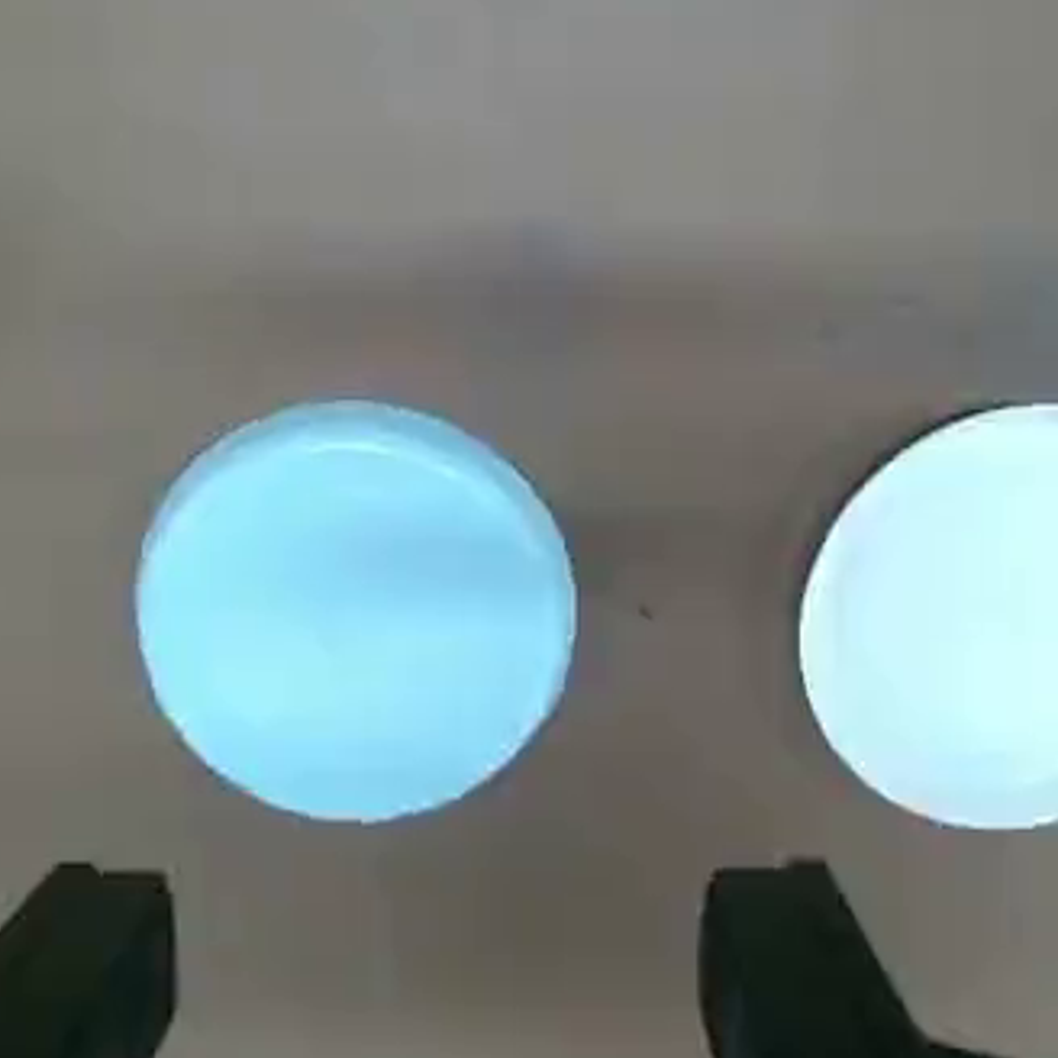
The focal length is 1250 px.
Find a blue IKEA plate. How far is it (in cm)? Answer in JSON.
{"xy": [359, 611], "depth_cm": 49.5}
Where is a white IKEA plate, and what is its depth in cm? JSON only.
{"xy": [1030, 611], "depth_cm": 52.4}
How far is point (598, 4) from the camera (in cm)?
46.3
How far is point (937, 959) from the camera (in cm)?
57.3
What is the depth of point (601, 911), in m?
0.56
